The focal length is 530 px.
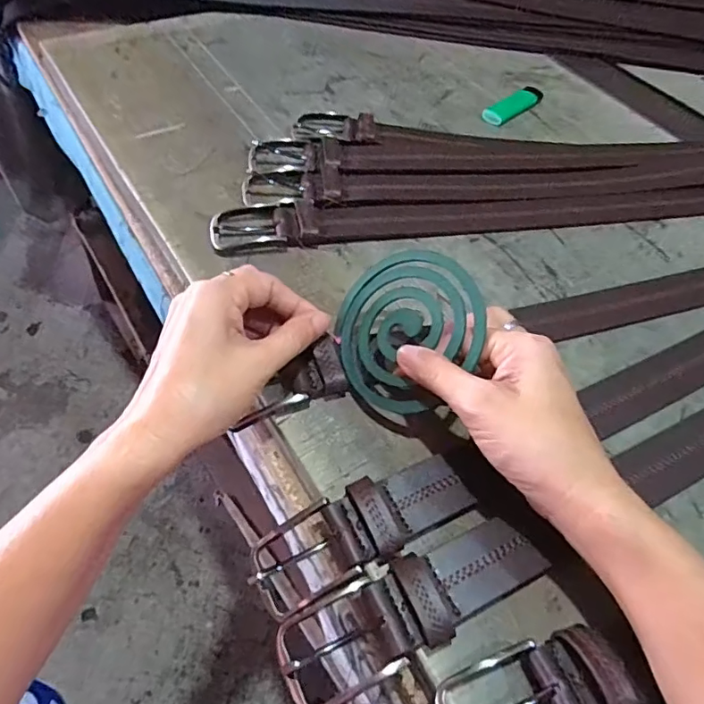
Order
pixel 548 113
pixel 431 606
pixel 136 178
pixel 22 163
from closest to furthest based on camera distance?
pixel 431 606 < pixel 136 178 < pixel 548 113 < pixel 22 163

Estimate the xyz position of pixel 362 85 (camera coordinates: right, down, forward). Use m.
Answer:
(0.011, -0.283, 0.564)

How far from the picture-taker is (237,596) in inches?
39.64

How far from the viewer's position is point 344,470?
0.30m

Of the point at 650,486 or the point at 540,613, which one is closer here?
the point at 540,613

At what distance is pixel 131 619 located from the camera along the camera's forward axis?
0.99 m

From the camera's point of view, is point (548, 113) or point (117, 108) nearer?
point (117, 108)

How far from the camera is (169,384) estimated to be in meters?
0.25

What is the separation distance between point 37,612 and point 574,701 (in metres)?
0.23

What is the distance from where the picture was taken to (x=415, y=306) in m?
0.31

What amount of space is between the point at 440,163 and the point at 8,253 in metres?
1.45

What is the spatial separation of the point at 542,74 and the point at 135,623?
1096mm

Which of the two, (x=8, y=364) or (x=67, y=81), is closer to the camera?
(x=67, y=81)

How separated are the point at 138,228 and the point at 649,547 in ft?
1.38

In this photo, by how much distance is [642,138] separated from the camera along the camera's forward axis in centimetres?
54.2

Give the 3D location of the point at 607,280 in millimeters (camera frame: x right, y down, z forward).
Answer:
(198, -55, 412)

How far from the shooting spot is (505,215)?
1.461ft

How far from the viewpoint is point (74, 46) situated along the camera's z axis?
55.8cm

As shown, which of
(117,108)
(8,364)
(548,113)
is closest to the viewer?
(117,108)

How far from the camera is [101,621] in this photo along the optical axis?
38.74 inches

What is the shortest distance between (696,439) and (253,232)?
331 millimetres

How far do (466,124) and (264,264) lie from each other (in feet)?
0.94

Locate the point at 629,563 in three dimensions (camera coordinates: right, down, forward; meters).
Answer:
(0.115, 0.088, 0.221)
